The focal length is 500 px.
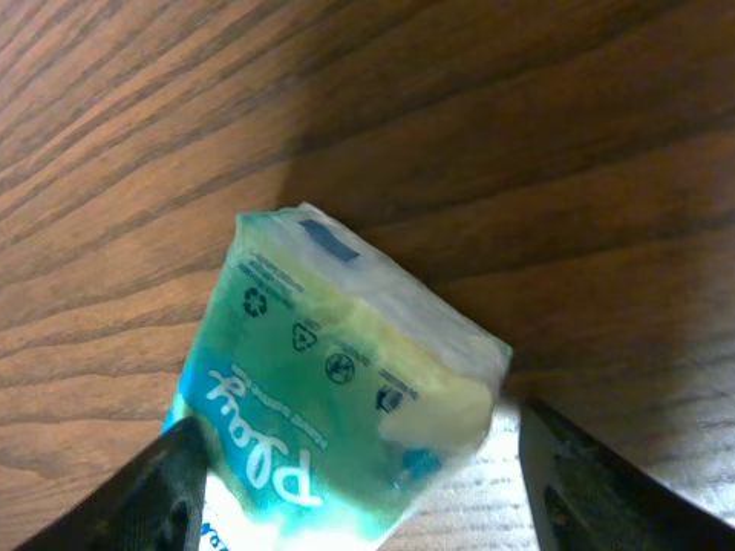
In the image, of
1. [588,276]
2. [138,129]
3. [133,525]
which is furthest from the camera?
[138,129]

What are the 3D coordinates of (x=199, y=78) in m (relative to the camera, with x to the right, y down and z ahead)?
(-0.036, -0.043, 0.106)

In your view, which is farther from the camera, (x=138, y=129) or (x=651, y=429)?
(x=138, y=129)

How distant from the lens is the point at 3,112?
5.23 inches

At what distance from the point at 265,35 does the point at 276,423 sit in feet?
0.242

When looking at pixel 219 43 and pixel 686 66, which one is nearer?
pixel 686 66

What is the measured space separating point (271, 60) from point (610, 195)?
2.67 inches

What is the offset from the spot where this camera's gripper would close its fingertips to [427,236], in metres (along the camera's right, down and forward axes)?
(0.015, -0.042, 0.001)

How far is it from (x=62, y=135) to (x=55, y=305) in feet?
0.172

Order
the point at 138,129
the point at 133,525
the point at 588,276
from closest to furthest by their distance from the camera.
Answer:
the point at 133,525 < the point at 588,276 < the point at 138,129

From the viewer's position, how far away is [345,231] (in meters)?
0.099

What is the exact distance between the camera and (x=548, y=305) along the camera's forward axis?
0.298 ft

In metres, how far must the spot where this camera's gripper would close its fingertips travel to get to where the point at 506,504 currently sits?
0.037

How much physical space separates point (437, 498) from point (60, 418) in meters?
0.129

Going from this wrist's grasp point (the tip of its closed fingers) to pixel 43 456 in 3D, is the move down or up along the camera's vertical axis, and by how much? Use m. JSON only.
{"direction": "down", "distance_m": 0.031}

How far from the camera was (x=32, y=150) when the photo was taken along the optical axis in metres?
0.132

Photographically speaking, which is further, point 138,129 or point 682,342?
point 138,129

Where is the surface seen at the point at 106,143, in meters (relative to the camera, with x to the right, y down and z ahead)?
(-0.065, -0.033, 0.121)

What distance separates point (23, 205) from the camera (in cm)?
14.0

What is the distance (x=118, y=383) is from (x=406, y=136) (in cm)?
11.3

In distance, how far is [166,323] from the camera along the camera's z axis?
13.0 centimetres

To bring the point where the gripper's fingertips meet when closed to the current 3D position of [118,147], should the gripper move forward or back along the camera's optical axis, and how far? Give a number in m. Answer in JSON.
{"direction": "forward", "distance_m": 0.025}

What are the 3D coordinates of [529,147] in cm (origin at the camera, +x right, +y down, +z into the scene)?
(2.7, -2.2, 8.5)

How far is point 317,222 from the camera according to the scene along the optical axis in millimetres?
95

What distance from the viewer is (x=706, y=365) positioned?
0.084m

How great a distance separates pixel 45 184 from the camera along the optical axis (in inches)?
5.28

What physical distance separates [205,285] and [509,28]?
0.282 feet
